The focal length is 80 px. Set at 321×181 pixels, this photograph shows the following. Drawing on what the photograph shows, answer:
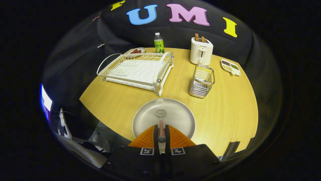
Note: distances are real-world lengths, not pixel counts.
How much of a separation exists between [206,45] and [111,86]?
0.572 m

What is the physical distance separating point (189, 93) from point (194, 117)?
12.4 cm

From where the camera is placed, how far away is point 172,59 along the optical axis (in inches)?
15.92

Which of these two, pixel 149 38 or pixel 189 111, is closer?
pixel 189 111

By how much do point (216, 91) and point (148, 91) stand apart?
296mm

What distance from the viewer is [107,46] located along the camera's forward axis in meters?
0.710

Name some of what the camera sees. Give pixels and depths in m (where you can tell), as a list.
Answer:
- wire basket [202,81]
- grey plate [148,118]: 0.257 m
- spoon [161,123]

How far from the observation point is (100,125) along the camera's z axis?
40.15 inches

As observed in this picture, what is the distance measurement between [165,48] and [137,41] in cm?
34.8

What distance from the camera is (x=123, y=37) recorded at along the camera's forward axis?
0.644 meters

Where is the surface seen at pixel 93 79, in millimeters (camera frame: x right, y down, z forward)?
(-861, -207, 736)

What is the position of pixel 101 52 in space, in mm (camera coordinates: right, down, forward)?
(-790, -611, 695)

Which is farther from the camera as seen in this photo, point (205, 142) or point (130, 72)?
point (130, 72)

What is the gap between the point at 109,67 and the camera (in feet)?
1.581

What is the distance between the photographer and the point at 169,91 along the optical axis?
0.337m

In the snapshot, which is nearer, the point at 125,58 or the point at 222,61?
the point at 222,61

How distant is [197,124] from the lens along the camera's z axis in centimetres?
23.3

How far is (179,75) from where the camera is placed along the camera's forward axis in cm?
39.2
